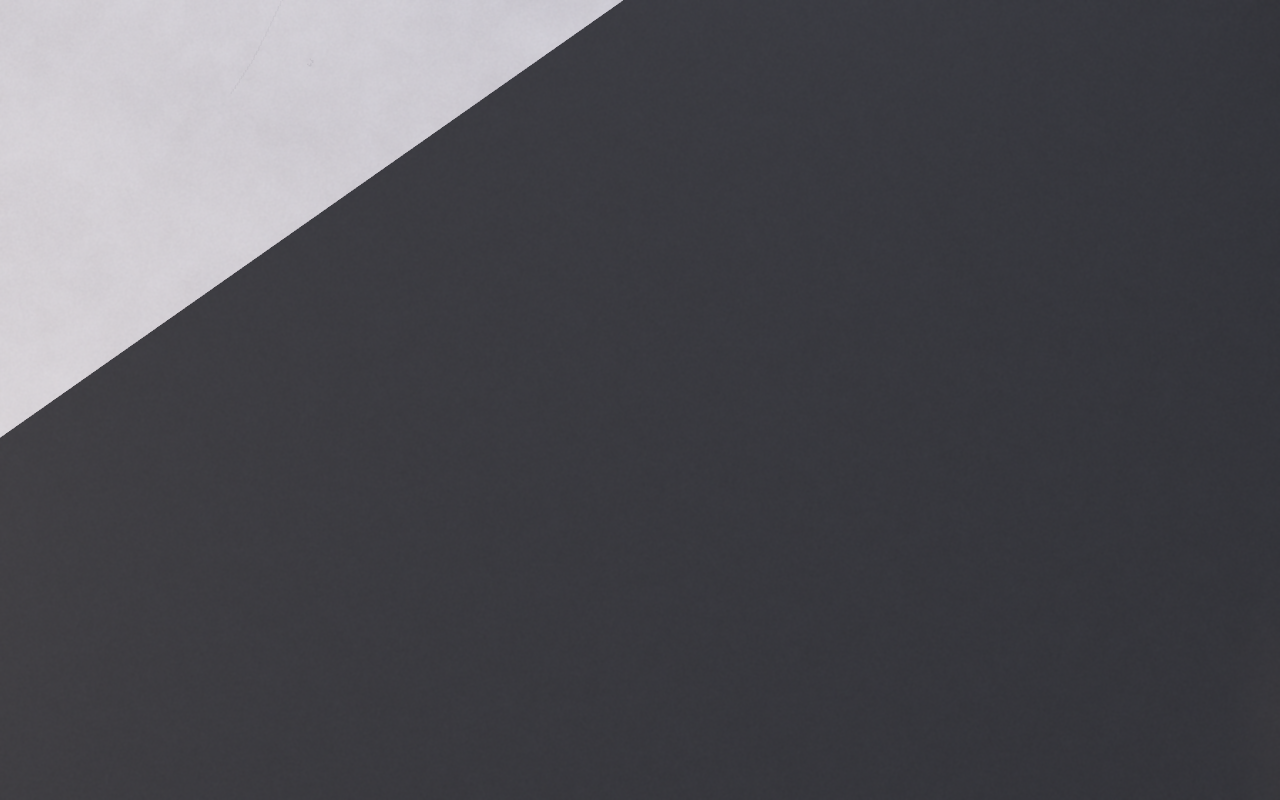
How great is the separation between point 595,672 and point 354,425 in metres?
0.040

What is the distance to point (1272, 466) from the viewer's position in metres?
0.268

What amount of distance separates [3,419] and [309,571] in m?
0.307

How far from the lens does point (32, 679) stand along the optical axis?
0.263m

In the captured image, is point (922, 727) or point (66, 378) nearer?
point (922, 727)

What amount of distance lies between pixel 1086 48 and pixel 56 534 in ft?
0.445

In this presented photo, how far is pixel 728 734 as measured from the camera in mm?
262

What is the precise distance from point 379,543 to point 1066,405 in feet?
0.268

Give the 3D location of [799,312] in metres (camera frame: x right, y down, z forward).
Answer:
(0.019, -0.010, 0.272)

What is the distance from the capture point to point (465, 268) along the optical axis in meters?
0.273

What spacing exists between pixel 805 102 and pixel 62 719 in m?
0.113

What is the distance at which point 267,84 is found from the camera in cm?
56.8

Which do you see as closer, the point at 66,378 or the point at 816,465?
the point at 816,465

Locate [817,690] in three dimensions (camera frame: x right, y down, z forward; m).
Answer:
(0.020, 0.033, 0.263)

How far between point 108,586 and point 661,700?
0.213 ft

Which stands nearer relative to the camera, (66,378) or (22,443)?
(22,443)

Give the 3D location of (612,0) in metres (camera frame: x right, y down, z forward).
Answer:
(-0.007, -0.099, 0.572)

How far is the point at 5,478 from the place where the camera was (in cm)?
26.8

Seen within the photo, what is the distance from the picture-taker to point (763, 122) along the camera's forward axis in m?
0.277

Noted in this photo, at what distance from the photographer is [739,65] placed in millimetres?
278

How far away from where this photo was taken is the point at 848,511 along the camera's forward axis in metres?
0.267
